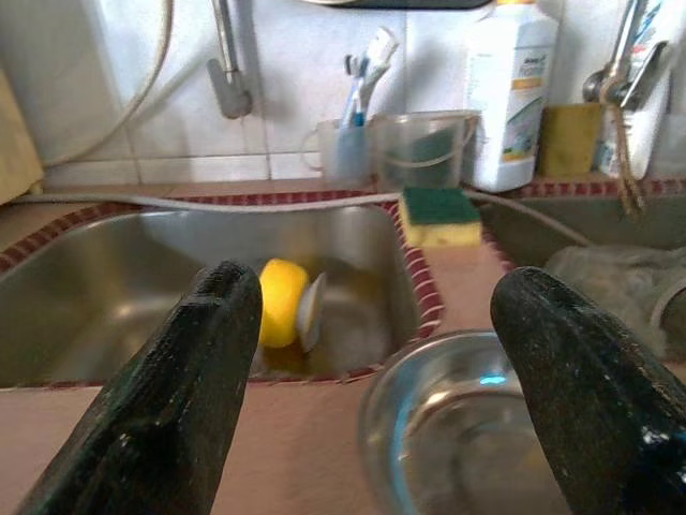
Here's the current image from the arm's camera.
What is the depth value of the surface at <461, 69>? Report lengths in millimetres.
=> The camera is 551 millimetres from the surface at <461, 69>.
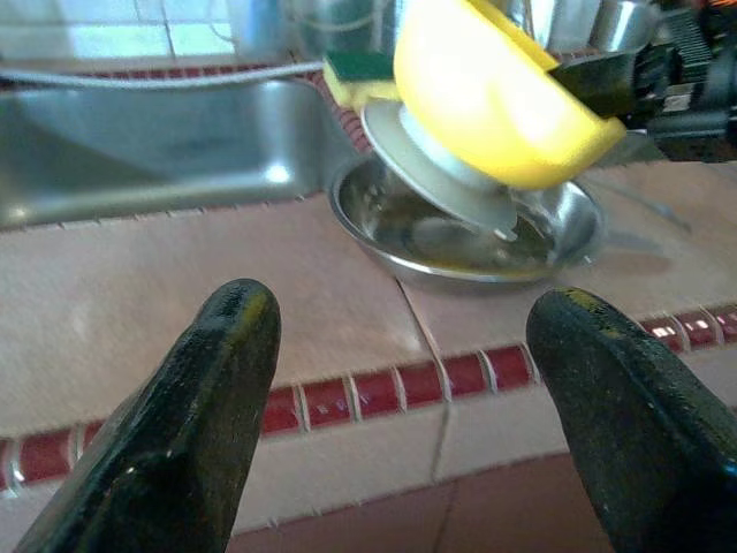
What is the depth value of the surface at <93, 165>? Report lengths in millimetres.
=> The camera is 548 millimetres from the surface at <93, 165>.
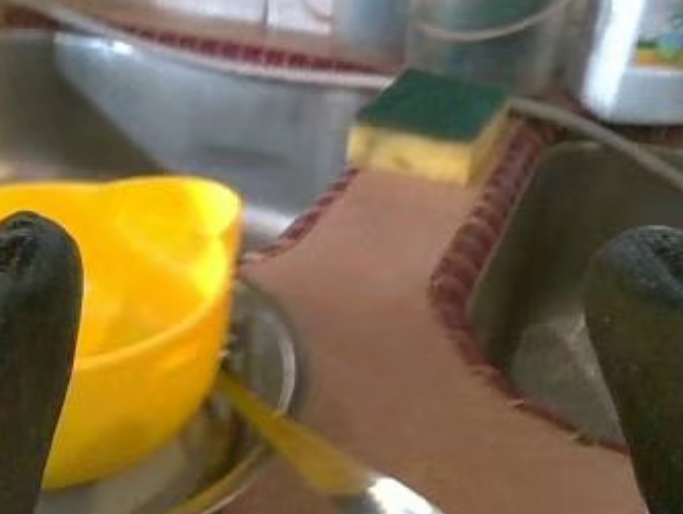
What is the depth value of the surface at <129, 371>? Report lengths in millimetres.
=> The camera is 182 millimetres from the surface at <129, 371>.
